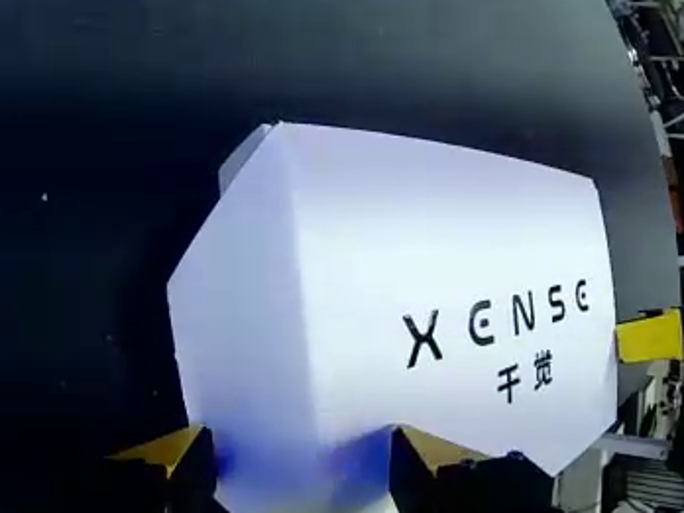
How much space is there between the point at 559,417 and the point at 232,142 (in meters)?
0.17

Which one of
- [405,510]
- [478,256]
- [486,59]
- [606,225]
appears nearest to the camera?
[405,510]

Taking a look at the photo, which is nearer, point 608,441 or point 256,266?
point 256,266

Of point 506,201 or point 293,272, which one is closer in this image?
point 293,272

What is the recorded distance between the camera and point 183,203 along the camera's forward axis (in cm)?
12.6

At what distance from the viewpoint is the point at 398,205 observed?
0.372ft

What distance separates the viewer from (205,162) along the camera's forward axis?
132mm

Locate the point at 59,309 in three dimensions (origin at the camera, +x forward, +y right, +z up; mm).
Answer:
(101, -82, -15)

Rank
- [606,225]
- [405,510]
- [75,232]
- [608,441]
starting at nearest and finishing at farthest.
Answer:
[405,510] < [75,232] < [606,225] < [608,441]

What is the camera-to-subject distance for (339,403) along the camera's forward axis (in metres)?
0.10

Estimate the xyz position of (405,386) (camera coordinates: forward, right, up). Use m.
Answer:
(0.107, 0.018, -0.035)

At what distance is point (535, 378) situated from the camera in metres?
0.14

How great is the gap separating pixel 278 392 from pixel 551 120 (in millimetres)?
279

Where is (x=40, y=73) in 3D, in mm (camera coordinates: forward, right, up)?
(102, -99, 64)

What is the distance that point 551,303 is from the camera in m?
0.15

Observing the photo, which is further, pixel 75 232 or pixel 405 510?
pixel 75 232

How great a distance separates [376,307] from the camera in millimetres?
104

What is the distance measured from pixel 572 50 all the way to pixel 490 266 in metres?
0.35

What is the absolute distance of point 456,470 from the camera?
0.08 meters

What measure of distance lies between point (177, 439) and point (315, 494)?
1.49 inches

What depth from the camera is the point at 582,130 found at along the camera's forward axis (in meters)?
0.30

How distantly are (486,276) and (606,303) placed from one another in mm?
113

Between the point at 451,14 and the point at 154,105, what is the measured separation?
0.19 meters
